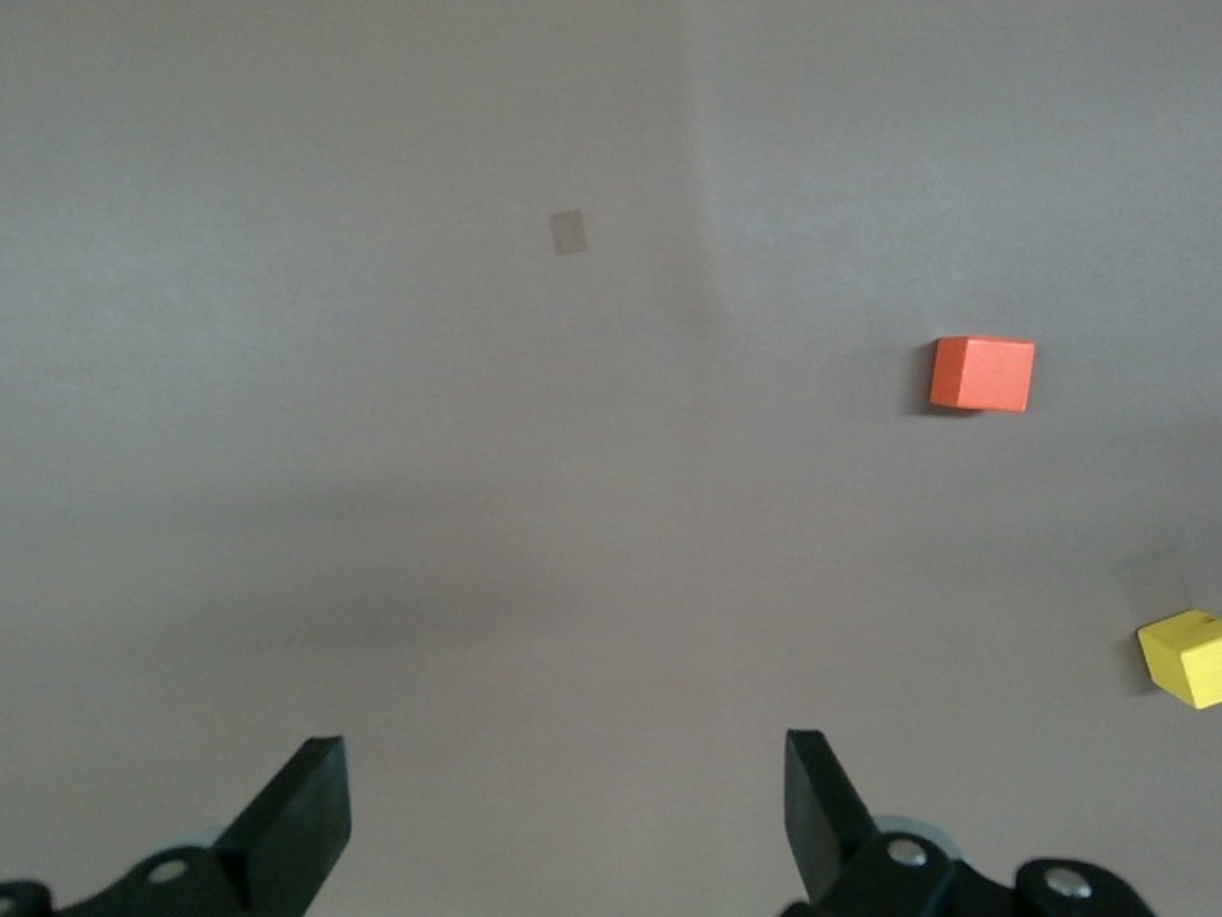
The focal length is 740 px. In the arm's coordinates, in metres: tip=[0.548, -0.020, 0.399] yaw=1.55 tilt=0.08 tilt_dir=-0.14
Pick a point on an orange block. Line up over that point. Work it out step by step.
Orange block: pixel (982, 373)
Going straight down, the gripper lands at: (608, 459)
Error right in the image ≈ 0.260 m
Error up in the image ≈ 0.061 m
Image right, in the arm's axes = (cos(yaw), sin(yaw)) = (cos(1.55), sin(1.55)) = (0.021, 1.000)
Image up, in the arm's axes = (-sin(yaw), cos(yaw)) = (-1.000, 0.021)
Move = error right × image right + error up × image up = 0.260 × (0.021, 1.000) + 0.061 × (-1.000, 0.021) = (-0.056, 0.261) m
New position = tip + move = (0.548, -0.020) + (-0.056, 0.261) = (0.492, 0.241) m
Distance to move = √((-0.056)² + 0.261²) = 0.267 m
Lined up to begin with (within 0.02 m)? 0.267 ≥ 0.02, so no
